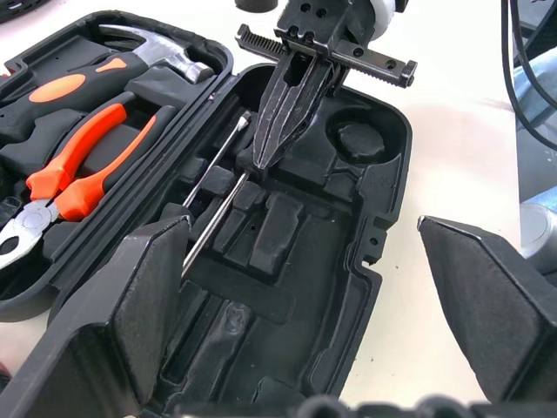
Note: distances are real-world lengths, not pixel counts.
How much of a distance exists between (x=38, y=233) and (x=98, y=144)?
0.07 meters

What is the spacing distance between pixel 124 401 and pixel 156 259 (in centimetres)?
2.8

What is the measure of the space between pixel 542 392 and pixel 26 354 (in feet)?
0.70

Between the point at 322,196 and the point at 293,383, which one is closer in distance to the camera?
the point at 293,383

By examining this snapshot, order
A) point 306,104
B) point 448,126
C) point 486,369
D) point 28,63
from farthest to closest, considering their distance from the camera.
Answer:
1. point 448,126
2. point 28,63
3. point 306,104
4. point 486,369

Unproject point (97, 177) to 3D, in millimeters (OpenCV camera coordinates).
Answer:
(-107, -19, 206)

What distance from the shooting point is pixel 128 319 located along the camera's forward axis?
0.06 metres

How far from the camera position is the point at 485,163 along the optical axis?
282 mm

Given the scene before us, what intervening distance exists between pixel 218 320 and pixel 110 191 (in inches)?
3.84

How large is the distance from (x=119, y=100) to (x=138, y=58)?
5.0 cm

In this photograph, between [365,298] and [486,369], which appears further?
[365,298]

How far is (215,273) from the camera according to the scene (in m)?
0.20

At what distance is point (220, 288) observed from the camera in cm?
19.3

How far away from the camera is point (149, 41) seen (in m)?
0.29

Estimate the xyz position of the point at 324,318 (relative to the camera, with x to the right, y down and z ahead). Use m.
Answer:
(0.025, 0.060, 0.190)

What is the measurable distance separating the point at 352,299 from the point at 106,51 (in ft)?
0.87

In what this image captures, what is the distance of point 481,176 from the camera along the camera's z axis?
0.899ft

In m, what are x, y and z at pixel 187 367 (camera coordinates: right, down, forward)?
(-0.043, 0.074, 0.163)

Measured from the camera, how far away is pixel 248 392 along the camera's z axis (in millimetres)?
171

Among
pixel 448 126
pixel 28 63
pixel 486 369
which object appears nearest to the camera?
pixel 486 369

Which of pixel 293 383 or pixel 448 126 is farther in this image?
pixel 448 126

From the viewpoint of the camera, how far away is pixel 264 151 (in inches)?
7.98

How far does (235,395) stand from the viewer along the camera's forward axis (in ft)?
0.55
